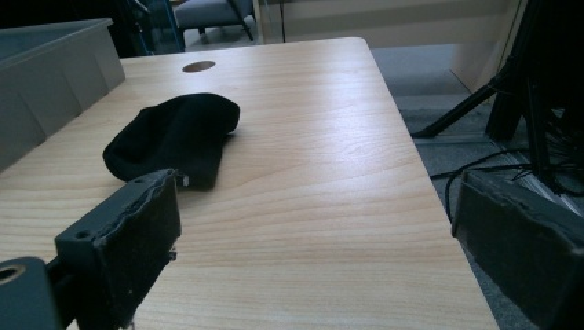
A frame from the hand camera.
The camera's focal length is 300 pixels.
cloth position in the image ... 175,138
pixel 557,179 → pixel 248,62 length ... 1194 mm
